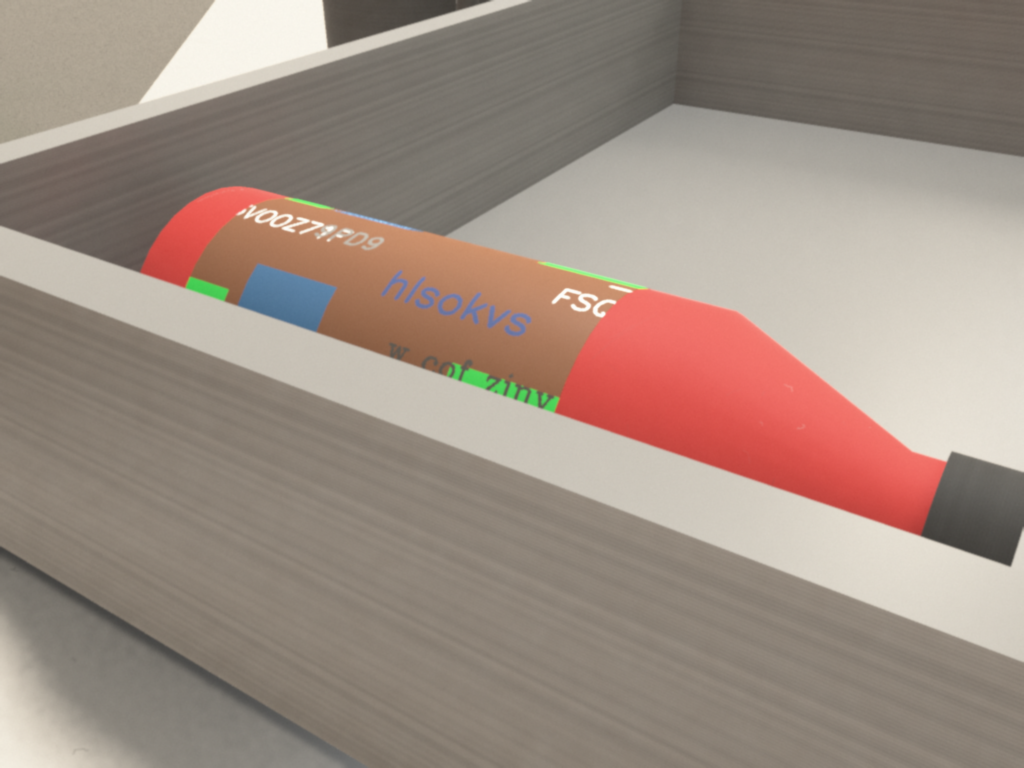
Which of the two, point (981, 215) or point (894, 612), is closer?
point (894, 612)

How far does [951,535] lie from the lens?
14.4 cm

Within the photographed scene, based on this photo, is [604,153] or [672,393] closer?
[672,393]

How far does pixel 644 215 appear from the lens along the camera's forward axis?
0.357 m

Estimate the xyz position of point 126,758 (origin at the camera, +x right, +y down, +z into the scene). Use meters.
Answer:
(-0.067, 0.065, 0.162)

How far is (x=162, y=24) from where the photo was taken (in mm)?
3709

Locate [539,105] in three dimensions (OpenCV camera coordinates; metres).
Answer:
(0.011, -0.111, 0.373)

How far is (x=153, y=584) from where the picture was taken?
0.171 metres

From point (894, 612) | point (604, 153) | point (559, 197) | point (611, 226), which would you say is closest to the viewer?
point (894, 612)

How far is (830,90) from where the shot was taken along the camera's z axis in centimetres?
44.2

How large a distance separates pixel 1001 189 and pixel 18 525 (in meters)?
0.368

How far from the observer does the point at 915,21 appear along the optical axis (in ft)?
1.342

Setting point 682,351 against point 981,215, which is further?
point 981,215

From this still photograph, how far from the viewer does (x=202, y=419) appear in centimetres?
13.6

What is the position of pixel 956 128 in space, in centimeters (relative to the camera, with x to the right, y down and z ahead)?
(20.0, -11.5, 42.0)

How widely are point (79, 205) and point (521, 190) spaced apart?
0.653 feet

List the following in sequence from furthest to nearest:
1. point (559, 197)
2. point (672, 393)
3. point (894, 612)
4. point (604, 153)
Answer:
point (604, 153) → point (559, 197) → point (672, 393) → point (894, 612)

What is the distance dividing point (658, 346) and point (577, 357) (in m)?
0.014

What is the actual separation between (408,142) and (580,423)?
0.715ft

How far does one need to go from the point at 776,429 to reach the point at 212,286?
121 mm

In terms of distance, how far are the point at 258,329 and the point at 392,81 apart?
7.19 inches

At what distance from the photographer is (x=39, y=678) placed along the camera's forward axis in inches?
6.98

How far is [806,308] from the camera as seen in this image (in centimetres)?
29.1
